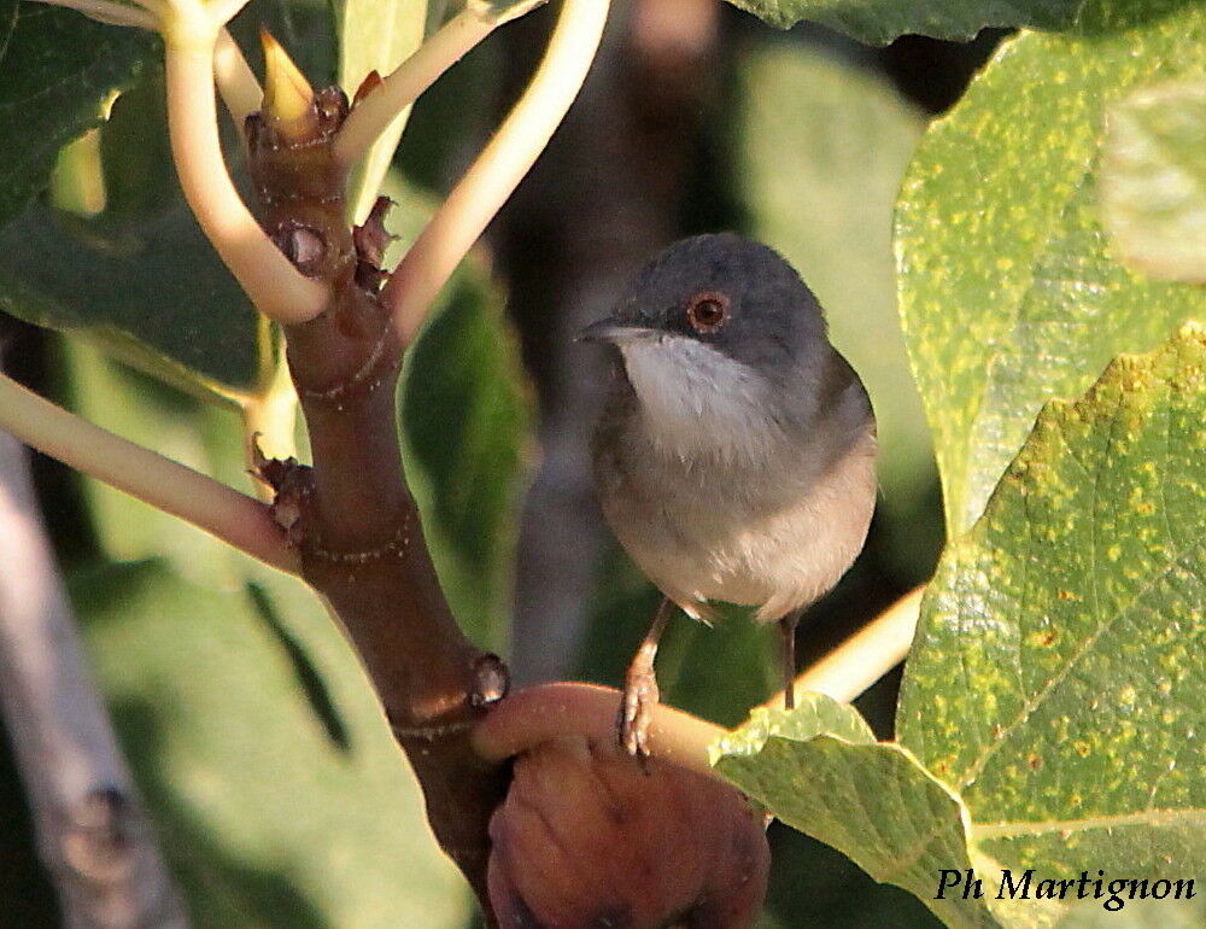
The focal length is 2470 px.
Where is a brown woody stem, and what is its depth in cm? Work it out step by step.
Location: (368, 489)
Endpoints: (271, 115), (483, 905)
Span in pixels = √((483 - 271)² + (905 - 115)²) = 818 px
Real span ≈ 14.3 cm
Depth = focal length × real span / span in pixels = 2470 × 14.3 / 818 = 43.2 cm
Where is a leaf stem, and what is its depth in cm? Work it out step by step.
Location: (220, 187)
Endpoints: (164, 30), (282, 322)
Span in pixels = √((282 - 164)² + (322 - 30)²) = 315 px
Real span ≈ 5.0 cm
Depth = focal length × real span / span in pixels = 2470 × 5.0 / 315 = 39.2 cm
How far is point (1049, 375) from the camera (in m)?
0.497
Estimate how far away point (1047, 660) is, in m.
0.400
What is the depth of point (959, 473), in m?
0.488
